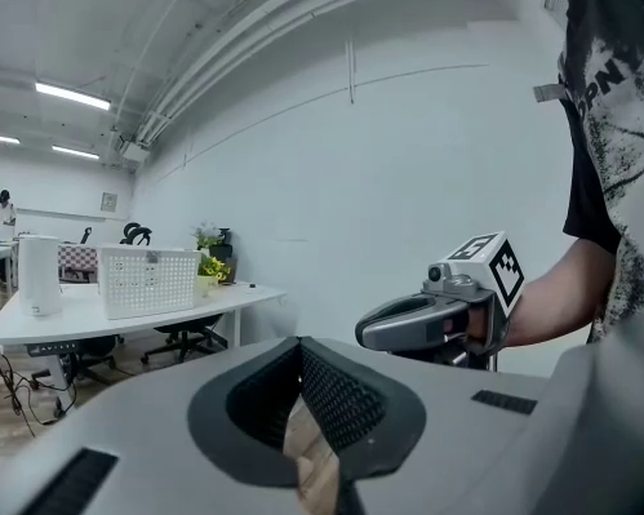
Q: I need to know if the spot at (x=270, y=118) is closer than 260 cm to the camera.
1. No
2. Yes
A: 2.
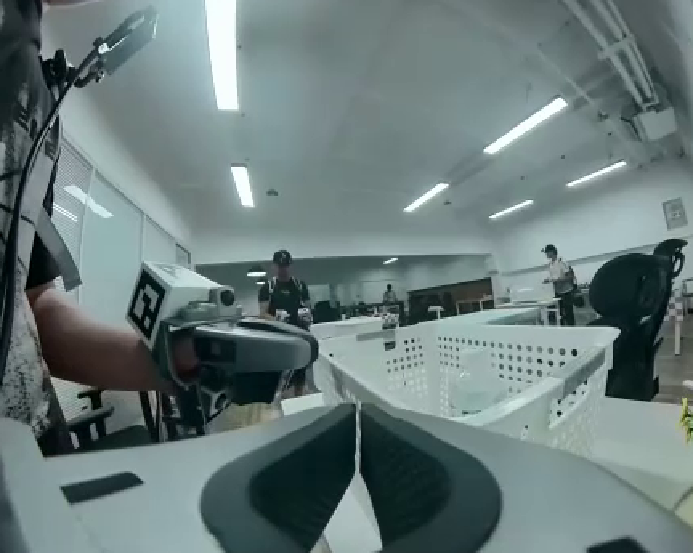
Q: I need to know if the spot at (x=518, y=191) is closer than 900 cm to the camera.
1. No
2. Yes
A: 2.
